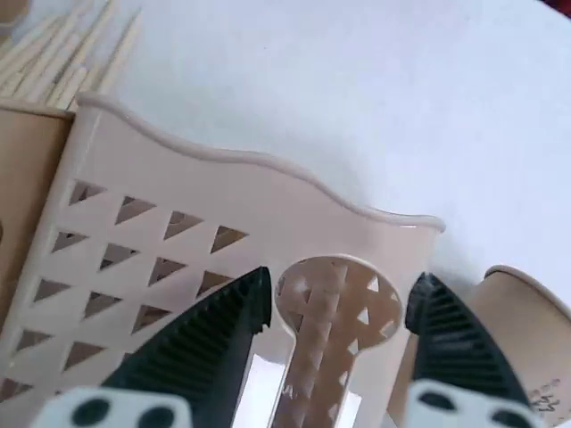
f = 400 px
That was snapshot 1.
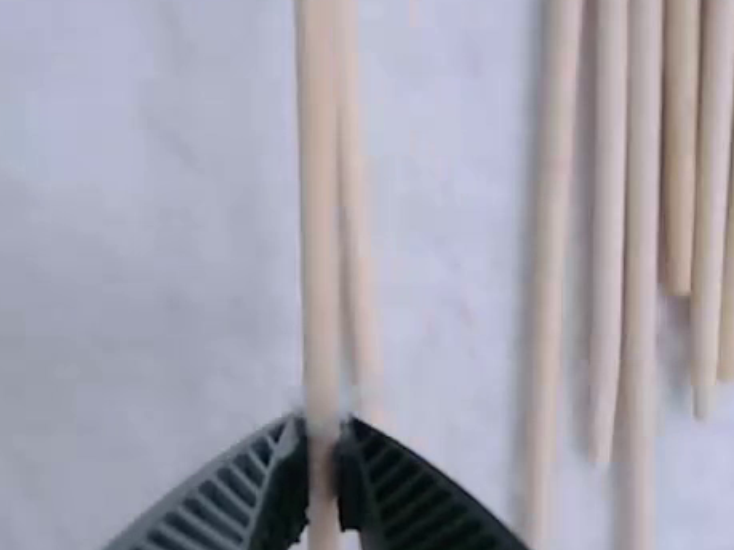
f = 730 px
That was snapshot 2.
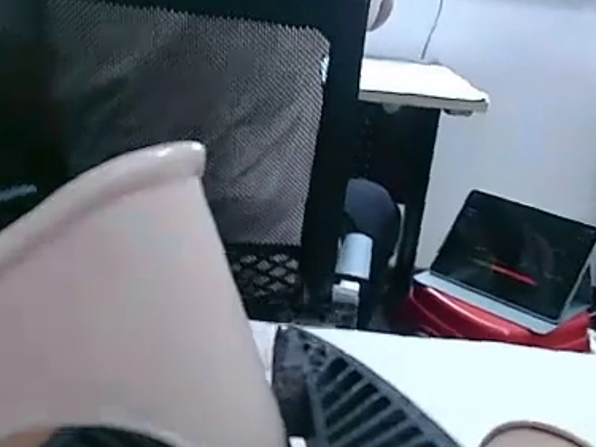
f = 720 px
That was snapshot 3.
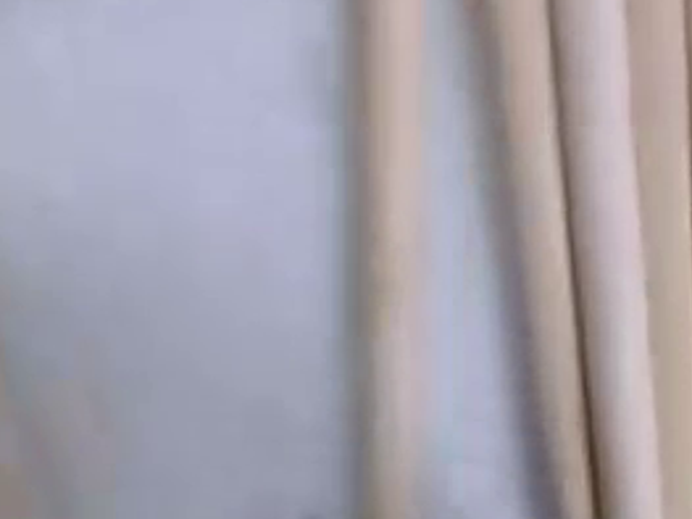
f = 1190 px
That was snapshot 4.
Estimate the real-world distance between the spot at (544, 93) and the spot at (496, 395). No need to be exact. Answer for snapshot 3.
Approximately 1.34 m.
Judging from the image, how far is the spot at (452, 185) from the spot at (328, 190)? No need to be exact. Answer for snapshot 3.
Approximately 1.05 m.
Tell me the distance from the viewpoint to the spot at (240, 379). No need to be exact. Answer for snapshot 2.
Approximately 0.16 m.
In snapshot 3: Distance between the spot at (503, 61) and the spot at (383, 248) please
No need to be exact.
Approximately 0.73 m.
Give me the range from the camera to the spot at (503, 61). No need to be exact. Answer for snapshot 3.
Approximately 1.61 m.
